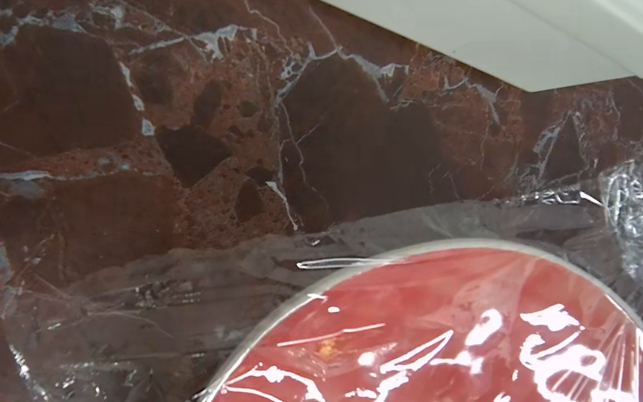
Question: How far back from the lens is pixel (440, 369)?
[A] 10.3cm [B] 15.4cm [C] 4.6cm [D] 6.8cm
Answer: [B] 15.4cm

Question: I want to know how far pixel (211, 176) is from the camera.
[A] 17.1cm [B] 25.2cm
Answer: [A] 17.1cm

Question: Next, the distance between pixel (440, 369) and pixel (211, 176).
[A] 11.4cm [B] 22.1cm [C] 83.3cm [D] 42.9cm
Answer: [A] 11.4cm

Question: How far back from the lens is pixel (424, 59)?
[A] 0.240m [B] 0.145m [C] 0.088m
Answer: [A] 0.240m

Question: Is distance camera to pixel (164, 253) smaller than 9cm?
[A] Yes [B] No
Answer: [B] No

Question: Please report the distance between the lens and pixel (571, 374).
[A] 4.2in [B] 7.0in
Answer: [B] 7.0in

